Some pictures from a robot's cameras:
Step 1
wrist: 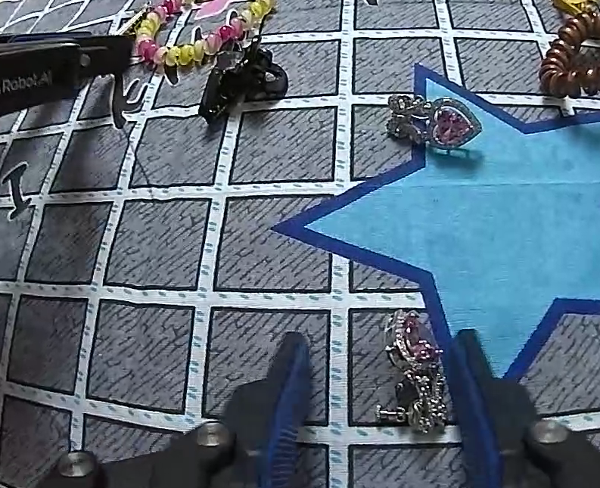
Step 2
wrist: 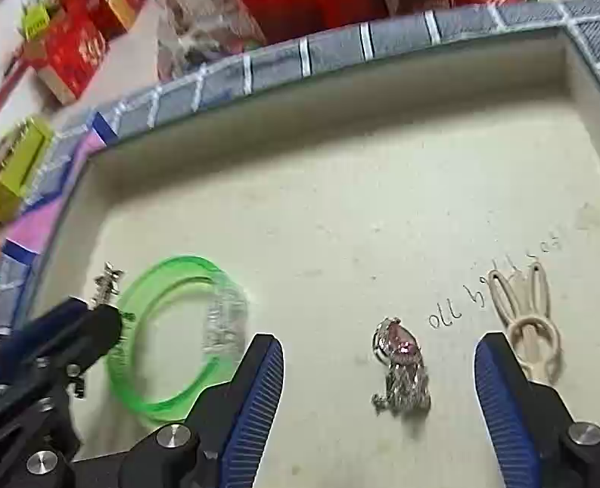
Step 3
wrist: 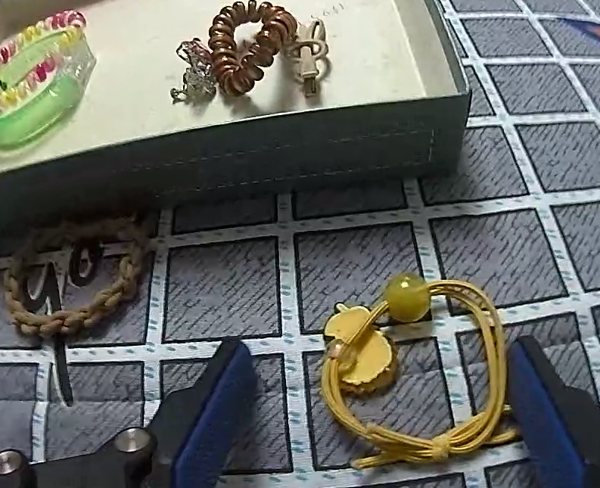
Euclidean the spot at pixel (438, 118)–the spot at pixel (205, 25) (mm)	154
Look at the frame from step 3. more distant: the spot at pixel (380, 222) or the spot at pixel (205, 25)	spot at pixel (205, 25)
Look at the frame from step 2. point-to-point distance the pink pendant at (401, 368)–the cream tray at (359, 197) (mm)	88
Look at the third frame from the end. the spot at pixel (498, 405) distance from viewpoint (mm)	85
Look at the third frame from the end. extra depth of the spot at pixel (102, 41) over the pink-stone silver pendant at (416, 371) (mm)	60
